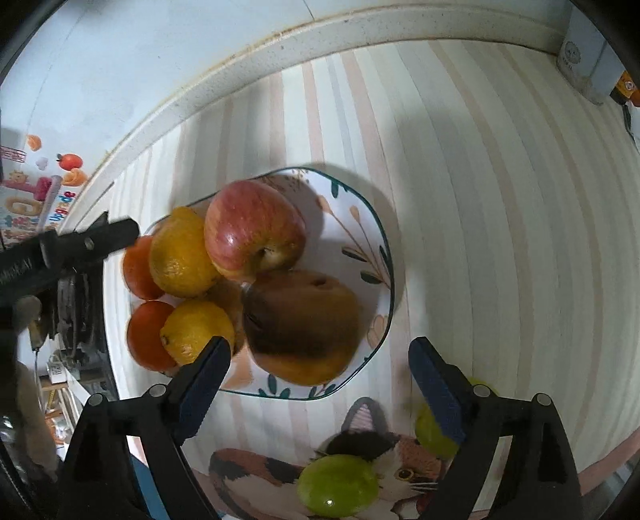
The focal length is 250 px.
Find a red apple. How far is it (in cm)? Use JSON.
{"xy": [254, 232], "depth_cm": 13.0}
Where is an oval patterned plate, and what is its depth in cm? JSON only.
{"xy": [347, 246], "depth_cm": 16.2}
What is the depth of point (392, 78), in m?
0.168
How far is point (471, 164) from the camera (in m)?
0.146
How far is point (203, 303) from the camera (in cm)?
16.8
